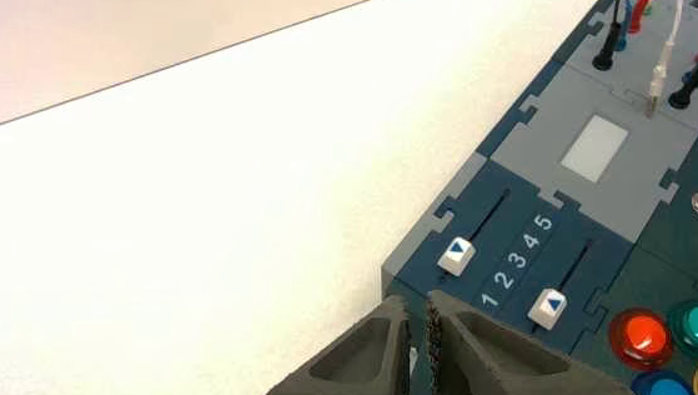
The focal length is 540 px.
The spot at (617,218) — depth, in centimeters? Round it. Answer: 33 cm from the camera.
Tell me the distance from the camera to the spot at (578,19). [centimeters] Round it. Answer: Looks like 52 cm.
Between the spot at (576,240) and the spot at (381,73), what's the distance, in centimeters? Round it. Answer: The distance is about 25 cm.
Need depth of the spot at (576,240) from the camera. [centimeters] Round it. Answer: Depth: 32 cm.
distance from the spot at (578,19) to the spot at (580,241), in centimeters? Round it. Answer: About 30 cm.
